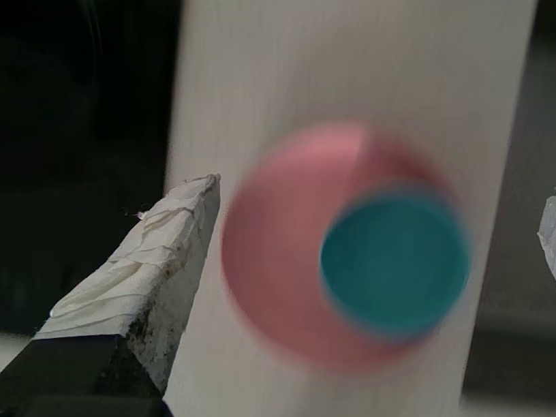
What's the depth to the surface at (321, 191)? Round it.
14 inches
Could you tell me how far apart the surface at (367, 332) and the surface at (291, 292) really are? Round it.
3 inches
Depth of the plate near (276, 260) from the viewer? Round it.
15 inches
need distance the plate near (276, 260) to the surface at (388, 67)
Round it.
7 inches
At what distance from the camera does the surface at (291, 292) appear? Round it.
15 inches
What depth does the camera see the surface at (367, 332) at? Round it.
14 inches
